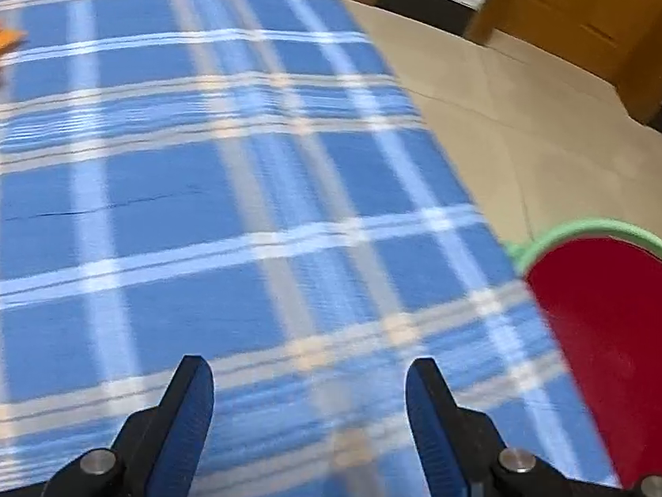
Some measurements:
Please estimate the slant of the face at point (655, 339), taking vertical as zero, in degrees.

1°

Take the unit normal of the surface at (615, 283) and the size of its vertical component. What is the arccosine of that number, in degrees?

82°

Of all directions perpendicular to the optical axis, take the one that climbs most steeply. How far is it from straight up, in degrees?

52°

